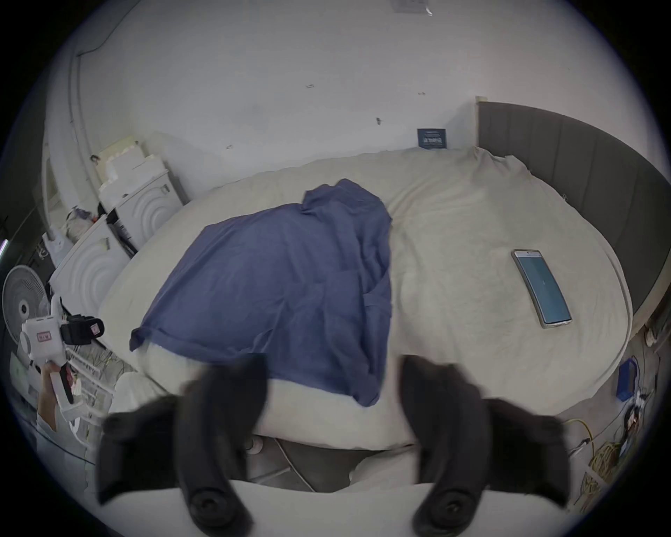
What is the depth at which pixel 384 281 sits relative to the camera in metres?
0.30

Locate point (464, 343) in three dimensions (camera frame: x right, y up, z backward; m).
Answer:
(0.167, -0.096, -0.210)

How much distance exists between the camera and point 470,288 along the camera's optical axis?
263 mm

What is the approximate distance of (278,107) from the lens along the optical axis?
2.972 ft

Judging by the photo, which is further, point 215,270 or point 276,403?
point 215,270

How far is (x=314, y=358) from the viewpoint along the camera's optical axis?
0.798 ft

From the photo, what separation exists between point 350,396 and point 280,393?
9.1cm

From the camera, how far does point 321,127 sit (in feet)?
3.24

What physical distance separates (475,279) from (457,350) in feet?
0.43

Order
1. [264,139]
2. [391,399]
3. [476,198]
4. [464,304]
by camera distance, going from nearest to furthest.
[391,399], [464,304], [476,198], [264,139]

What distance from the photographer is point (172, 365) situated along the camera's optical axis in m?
0.27

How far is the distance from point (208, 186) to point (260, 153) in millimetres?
559

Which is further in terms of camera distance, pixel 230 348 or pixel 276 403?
pixel 230 348

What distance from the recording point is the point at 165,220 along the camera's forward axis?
1111 mm

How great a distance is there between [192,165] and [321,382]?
1.75 m

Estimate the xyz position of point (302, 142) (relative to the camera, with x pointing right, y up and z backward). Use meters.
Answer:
(-0.203, 0.779, -1.056)

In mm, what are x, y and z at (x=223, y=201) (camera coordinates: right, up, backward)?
(-554, 331, -849)

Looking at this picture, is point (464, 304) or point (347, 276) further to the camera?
point (347, 276)

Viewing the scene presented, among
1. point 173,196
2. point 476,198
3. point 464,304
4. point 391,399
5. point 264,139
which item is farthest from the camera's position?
point 173,196

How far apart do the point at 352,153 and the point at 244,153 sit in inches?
28.95

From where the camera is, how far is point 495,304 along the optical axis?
0.763 feet

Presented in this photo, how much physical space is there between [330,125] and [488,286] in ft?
3.81

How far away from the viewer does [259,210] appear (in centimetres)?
62.7
